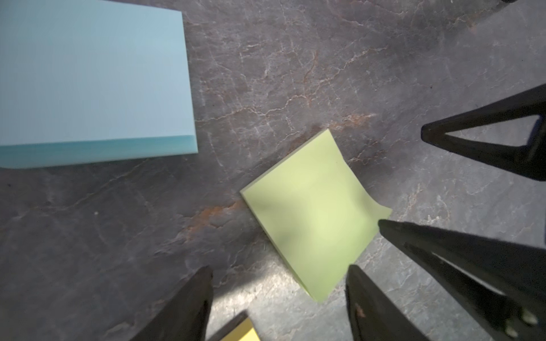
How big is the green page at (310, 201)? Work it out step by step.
Physical size ≈ 9.7 cm
Opposite edges: (279, 162), (355, 259)
Size in pixels = √((355 − 279)² + (259 − 162)²) = 123 px
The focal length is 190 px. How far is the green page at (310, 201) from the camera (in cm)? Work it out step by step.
Depth = focal length × physical size ÷ size in pixels = 190 × 9.7 ÷ 123 = 15.0 cm
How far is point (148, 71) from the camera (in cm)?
9.7
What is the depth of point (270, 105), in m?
0.137
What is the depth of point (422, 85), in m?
0.200
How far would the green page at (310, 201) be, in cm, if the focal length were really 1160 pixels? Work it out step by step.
Depth = focal length × physical size ÷ size in pixels = 1160 × 9.7 ÷ 123 = 91.5 cm
